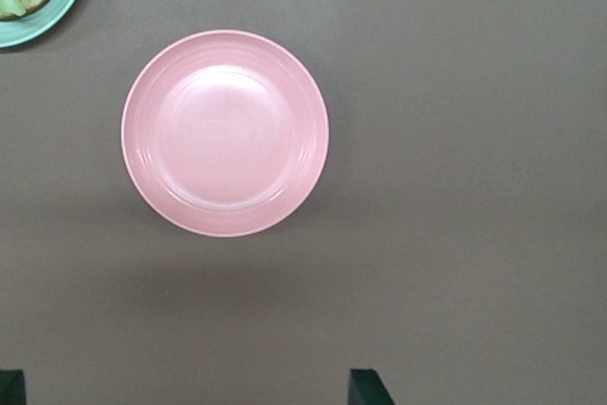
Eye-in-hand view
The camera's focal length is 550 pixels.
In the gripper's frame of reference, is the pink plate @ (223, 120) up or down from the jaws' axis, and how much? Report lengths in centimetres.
up by 8.3 cm
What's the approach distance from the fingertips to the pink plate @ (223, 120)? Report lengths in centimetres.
about 37.9 cm
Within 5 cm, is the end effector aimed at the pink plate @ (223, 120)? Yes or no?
no
